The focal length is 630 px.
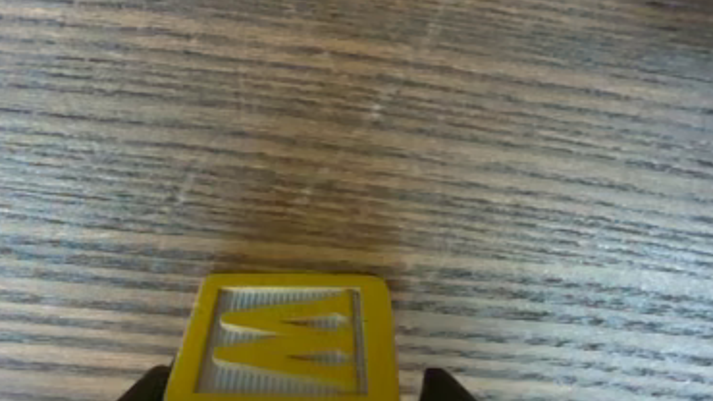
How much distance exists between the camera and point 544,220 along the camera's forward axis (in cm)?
9.9

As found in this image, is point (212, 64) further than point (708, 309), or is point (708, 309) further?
point (708, 309)

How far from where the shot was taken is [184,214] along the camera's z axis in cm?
9.6

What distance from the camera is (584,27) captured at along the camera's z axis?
3.34 inches

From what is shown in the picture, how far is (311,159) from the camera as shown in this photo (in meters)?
0.093

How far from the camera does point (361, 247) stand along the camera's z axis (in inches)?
3.95

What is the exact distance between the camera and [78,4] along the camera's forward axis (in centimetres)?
8.0

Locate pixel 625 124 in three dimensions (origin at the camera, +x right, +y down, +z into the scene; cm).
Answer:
(3.8, -1.1, 9.2)

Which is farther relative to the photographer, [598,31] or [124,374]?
[124,374]

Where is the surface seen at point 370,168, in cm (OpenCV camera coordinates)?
(0.2, -0.5, 9.4)

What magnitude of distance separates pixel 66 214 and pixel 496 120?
0.221ft

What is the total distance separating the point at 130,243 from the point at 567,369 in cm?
7.8

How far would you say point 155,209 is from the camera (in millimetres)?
96

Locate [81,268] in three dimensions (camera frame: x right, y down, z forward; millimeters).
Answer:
(-46, 11, 101)

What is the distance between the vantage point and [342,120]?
0.295ft

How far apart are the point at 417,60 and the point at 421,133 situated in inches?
0.43

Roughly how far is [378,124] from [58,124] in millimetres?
47

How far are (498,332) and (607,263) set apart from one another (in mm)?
21

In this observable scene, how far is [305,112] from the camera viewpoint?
8.9 cm

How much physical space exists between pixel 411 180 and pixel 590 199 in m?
0.027
